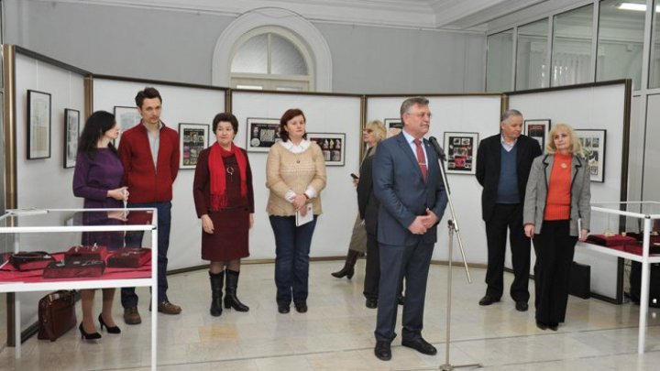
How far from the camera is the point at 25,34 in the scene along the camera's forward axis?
852cm

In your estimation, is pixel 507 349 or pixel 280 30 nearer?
pixel 507 349

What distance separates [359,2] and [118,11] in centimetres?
357

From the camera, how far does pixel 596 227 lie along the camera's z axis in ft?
17.3

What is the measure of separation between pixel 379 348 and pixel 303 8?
6527 mm

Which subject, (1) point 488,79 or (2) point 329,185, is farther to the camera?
(1) point 488,79

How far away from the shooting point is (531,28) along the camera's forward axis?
372 inches

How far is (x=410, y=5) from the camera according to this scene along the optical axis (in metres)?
9.98

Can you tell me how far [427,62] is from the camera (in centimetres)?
1030

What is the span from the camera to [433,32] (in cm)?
1030

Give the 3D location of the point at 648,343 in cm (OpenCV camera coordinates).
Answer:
(246, 122, 490)

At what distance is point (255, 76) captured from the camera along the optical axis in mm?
9680

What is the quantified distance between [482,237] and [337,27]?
418 centimetres

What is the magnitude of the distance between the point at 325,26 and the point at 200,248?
431cm

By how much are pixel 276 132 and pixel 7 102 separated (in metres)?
3.60

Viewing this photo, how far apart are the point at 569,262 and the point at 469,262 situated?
2.71 m

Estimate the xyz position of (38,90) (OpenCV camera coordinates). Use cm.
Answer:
(-218, -71, 473)

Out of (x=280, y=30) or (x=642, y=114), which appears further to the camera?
(x=280, y=30)

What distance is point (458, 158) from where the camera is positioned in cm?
761

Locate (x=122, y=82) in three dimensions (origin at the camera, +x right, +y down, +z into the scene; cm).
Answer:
(-206, -102, 631)

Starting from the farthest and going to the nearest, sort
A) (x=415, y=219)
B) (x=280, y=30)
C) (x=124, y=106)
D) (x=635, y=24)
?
(x=280, y=30)
(x=635, y=24)
(x=124, y=106)
(x=415, y=219)

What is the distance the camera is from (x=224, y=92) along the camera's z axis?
725cm

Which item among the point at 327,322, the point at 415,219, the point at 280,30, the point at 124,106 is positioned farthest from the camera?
the point at 280,30
